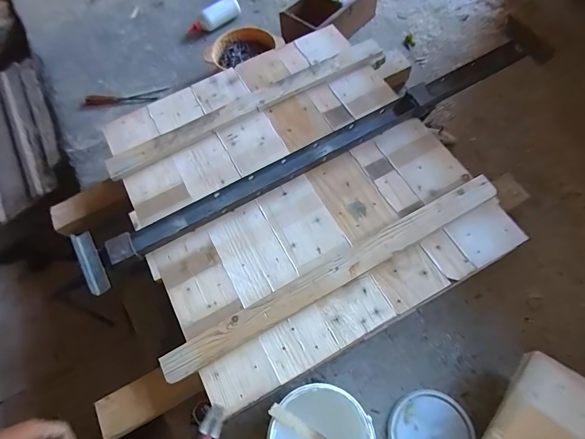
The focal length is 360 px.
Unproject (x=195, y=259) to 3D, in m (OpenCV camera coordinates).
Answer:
(-0.219, 0.090, 0.814)

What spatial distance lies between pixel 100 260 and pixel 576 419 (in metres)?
1.011

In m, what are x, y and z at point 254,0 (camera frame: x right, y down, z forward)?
(-0.161, -0.931, 1.541)

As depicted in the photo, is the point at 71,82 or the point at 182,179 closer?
the point at 182,179

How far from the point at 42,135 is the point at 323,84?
44.13 inches

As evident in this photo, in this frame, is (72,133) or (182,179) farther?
(72,133)

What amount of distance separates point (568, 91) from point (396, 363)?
1105 mm

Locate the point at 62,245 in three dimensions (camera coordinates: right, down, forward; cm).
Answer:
(-83.5, 9.3, 131.6)

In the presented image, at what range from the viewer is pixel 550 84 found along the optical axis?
124.7 cm

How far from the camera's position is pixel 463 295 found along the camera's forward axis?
0.919 meters

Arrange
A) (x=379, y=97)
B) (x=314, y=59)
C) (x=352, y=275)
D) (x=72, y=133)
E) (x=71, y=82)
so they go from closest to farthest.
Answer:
(x=352, y=275) < (x=379, y=97) < (x=314, y=59) < (x=72, y=133) < (x=71, y=82)

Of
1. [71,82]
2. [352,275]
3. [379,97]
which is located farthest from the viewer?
[71,82]

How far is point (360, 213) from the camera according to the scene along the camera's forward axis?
0.836m

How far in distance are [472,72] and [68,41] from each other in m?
1.494

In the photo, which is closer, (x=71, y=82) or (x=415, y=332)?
(x=415, y=332)

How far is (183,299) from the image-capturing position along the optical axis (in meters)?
0.784

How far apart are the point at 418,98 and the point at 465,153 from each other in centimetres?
30.0

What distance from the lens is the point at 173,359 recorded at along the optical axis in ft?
2.328

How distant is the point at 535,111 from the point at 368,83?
607mm

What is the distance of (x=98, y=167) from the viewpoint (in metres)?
1.191

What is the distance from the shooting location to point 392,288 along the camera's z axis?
0.757 meters

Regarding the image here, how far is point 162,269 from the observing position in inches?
31.96

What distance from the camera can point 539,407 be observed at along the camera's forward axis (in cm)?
70.5
